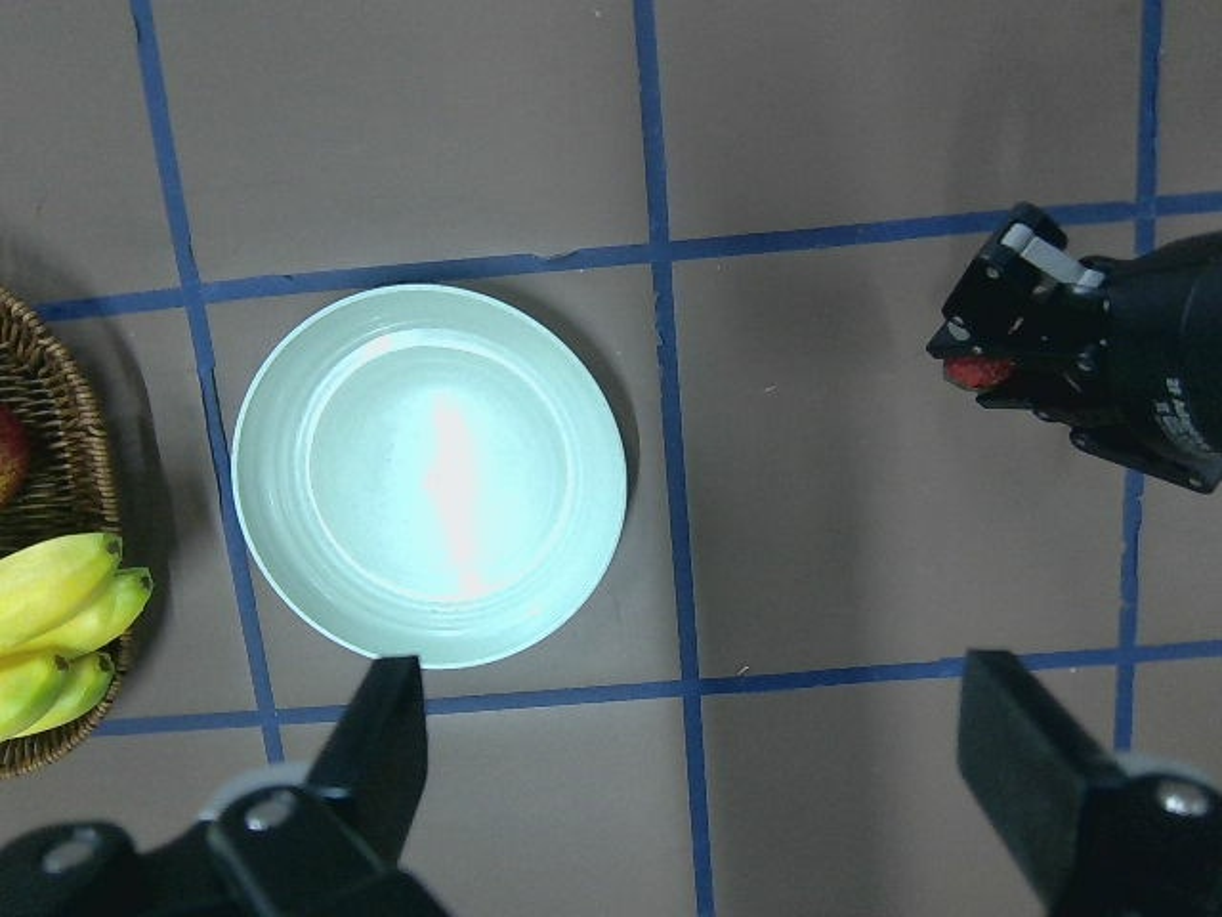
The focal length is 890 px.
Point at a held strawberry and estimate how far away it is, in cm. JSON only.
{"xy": [982, 371], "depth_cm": 36.2}
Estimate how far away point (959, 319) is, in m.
0.356
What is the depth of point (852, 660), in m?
0.491
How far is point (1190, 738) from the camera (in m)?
0.499
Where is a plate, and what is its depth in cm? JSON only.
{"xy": [432, 633], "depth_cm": 47.6}
